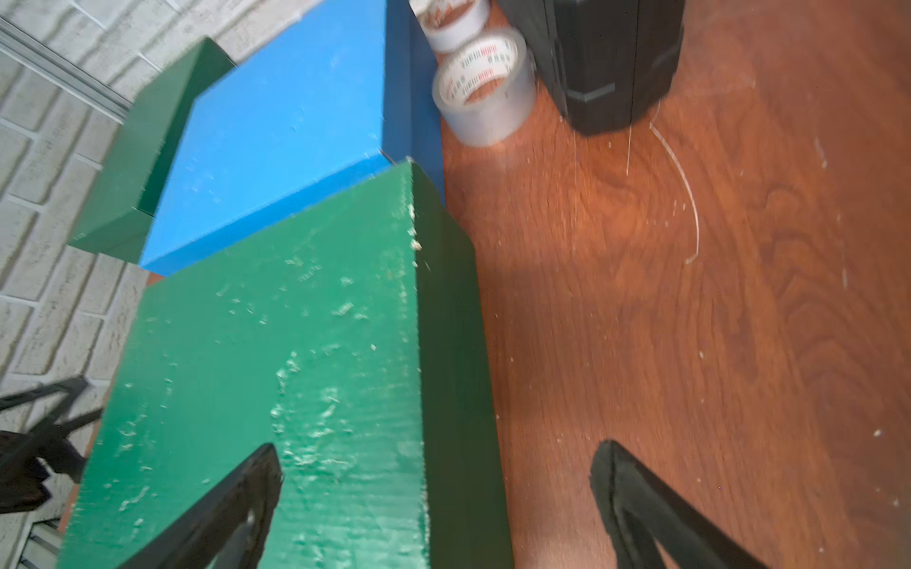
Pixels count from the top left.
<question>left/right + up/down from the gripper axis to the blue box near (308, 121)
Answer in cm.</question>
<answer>left: 11.8 centimeters, up: 8.0 centimeters</answer>
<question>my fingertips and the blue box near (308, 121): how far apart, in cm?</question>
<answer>~27.8 centimeters</answer>
